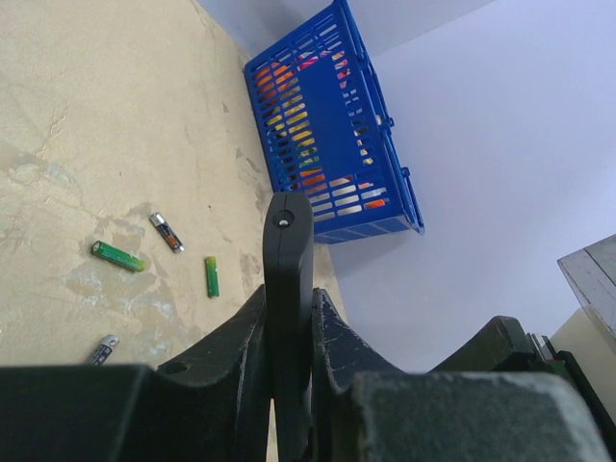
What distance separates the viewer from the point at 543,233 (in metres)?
0.72

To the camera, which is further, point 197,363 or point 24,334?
point 24,334

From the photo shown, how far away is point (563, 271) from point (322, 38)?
572mm

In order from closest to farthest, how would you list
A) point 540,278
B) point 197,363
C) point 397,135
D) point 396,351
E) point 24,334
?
point 197,363 → point 24,334 → point 540,278 → point 396,351 → point 397,135

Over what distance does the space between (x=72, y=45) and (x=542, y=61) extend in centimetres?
82.6

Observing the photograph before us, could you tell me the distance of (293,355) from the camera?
0.360 feet

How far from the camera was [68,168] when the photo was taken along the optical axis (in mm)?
275

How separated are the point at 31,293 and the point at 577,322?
0.29 metres

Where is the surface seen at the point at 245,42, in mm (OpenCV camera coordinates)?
(-130, -365, 711)

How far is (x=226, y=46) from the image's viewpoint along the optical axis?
62.9cm

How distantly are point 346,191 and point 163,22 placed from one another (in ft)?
1.08

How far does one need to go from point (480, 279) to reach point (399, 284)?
16.2 centimetres

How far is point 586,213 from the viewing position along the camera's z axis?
695mm

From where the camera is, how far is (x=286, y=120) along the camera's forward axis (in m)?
0.62

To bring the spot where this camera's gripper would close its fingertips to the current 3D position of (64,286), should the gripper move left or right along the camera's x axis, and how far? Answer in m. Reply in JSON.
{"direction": "left", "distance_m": 0.156}

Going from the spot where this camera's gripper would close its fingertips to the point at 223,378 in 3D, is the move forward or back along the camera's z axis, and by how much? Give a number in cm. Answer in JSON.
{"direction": "back", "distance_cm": 8.5}

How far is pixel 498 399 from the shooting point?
0.03 meters

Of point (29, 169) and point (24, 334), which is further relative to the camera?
point (29, 169)

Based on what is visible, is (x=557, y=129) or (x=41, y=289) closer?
(x=41, y=289)

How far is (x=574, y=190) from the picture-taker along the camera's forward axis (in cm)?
70.8

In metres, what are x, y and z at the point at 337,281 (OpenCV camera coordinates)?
(0.052, 0.107, 0.845)

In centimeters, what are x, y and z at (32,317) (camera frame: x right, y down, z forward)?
(-16.8, 4.9, 22.1)

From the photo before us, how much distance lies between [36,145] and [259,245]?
0.30 m

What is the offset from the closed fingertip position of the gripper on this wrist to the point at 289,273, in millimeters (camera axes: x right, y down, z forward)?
(2, -15, -55)

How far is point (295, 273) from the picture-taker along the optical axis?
93 millimetres

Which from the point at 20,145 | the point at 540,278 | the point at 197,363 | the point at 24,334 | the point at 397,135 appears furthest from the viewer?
the point at 397,135

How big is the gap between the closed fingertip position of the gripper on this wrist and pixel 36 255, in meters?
0.19
